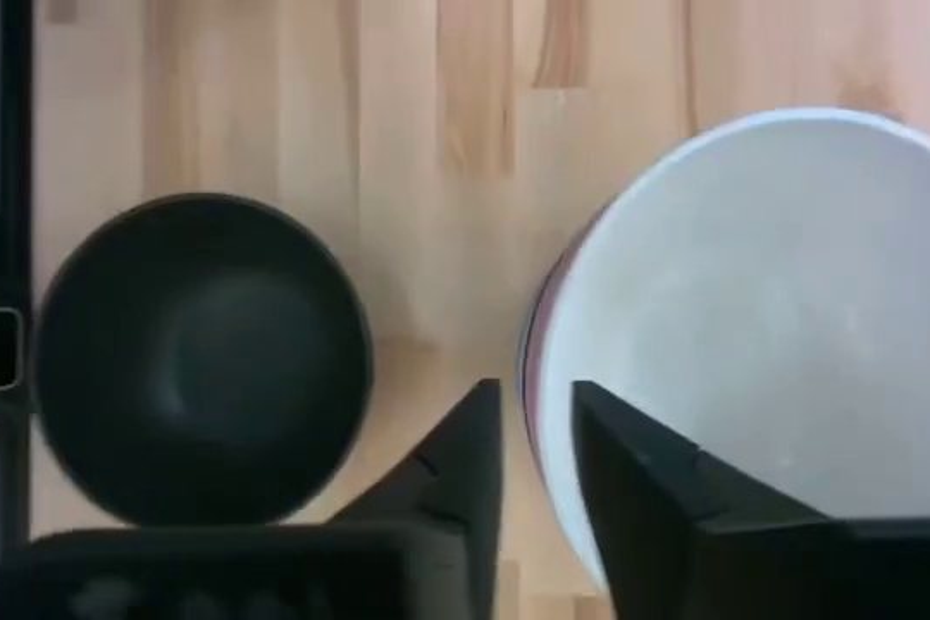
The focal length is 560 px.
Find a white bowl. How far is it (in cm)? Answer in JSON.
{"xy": [872, 402], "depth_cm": 19.9}
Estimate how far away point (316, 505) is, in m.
0.309
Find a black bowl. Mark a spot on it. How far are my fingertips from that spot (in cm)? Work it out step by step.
Where the fingertips would meet: pixel (550, 404), depth: about 10.9 cm
Black bowl: pixel (202, 353), depth: about 29.1 cm
Ahead = object depth - fingertip depth = 29.1 - 10.9 = 18.2 cm
Right of the fingertips: about -16.4 cm
Down from the fingertips: about 0.5 cm
Straight-line distance = sqrt(ahead^2 + right^2 + down^2) = sqrt(18.2^2 + (-16.4)^2 + 0.5^2) = 24.5 cm
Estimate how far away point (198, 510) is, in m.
0.249
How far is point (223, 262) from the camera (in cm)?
27.8
